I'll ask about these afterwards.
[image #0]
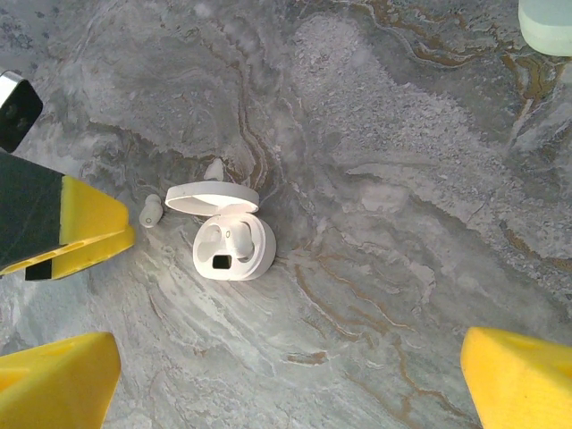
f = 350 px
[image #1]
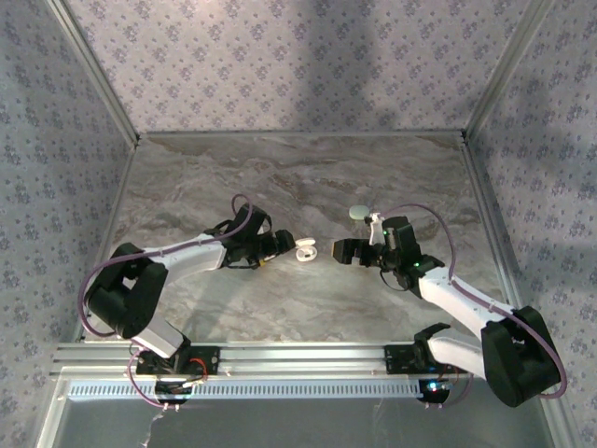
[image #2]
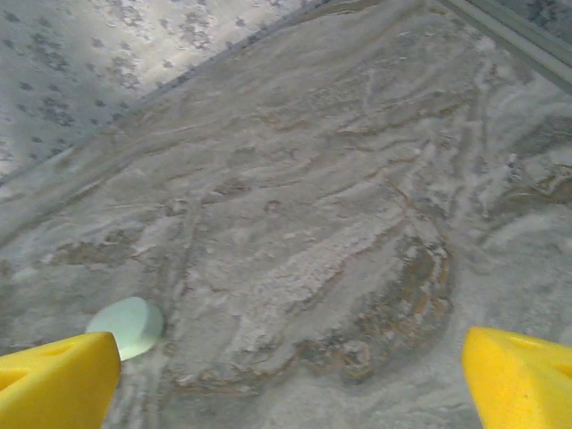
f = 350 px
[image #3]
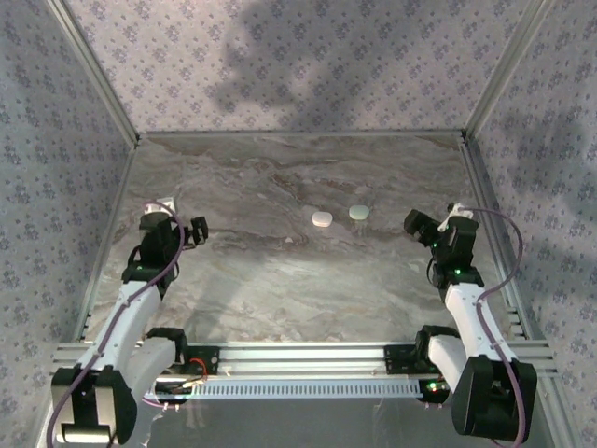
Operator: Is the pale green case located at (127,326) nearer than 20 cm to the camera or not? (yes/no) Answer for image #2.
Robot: No.
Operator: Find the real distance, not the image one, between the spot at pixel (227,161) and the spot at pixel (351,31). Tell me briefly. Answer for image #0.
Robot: Roughly 12.1 cm.
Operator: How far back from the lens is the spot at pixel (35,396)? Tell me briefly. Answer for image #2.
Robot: I'd estimate 6.5 cm.
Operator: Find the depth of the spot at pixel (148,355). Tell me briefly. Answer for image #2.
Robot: 26.6 cm from the camera.
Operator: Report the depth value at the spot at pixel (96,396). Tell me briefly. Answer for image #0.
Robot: About 8.4 cm from the camera.
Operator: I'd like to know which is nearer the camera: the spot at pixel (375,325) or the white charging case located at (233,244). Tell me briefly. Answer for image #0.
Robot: Pretty sure it's the spot at pixel (375,325).
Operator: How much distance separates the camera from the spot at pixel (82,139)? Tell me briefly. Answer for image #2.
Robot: It's about 49.6 cm away.
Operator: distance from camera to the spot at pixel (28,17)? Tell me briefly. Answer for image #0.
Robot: Somewhere near 60.3 cm.
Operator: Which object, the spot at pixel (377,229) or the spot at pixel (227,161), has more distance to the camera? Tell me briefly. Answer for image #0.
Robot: The more distant is the spot at pixel (227,161).
